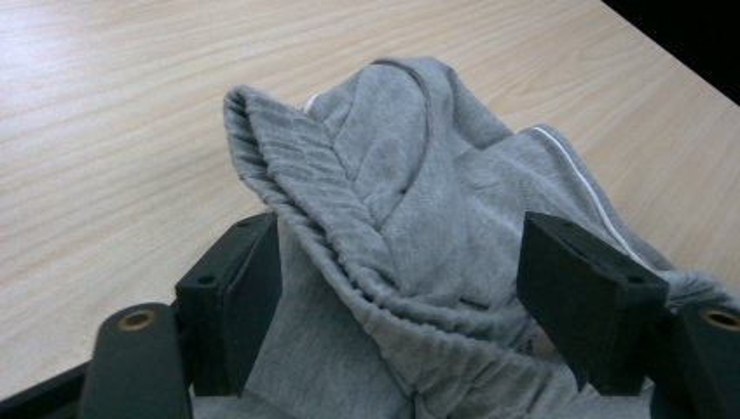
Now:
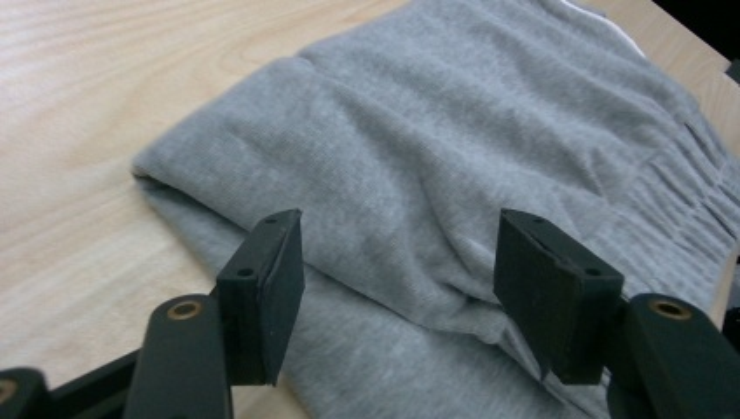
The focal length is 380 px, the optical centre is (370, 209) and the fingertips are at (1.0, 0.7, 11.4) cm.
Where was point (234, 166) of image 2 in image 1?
[273, 398]
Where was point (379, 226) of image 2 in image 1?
out of view
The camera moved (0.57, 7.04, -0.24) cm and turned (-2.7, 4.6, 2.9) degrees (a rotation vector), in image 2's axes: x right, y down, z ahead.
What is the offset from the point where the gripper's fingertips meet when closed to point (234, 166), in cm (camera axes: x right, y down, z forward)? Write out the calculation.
Same point in image 1: (273, 398)
Lens distortion: small
Corrected for the turn = (273, 398) rotated by (2.7, -4.6, -2.9) degrees = (252, 386)
Parallax in y = 386 - 166 = 220 px
Pixels from centre = 386 - 209 = 177 px
Depth = (focal length * move down - pixels from centre * move ahead) / parallax = (380 * 7.04 - 177 * (-0.24)) / 220 = (2675.2 - (-42.48)) / 220 = 2717.68 / 220 = 12.4 cm
Right of the camera = (x - centre x) * depth / focal length = (234 - 370) * 12.4 / 380 = -4.4 cm
Down from the camera = (y - centre y) * depth / focal length = (166 - 209) * 12.4 / 380 = -1.4 cm
From the fingertips = (right, down, depth) - fingertips = (-4.4, -1.4, 12.4) - (1.0, 0.7, 11.4) = (-5.4, -2.1, 1.0) cm
Between the fingers? no
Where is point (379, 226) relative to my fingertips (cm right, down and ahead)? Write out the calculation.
Same point in image 1: out of view, so can't triangulate
Estimated depth ≈ 13.0 cm
Right of the camera = (x - centre x) * depth / focal length = (379 - 370) * 13.0 / 380 = 0.3 cm
Down from the camera = (y - centre y) * depth / focal length = (226 - 209) * 13.0 / 380 = 0.6 cm
From the fingertips = (right, down, depth) - fingertips = (0.3, 0.6, 13.0) - (1.0, 0.7, 11.4) = (-0.7, -0.1, 1.6) cm
Between the fingers? no
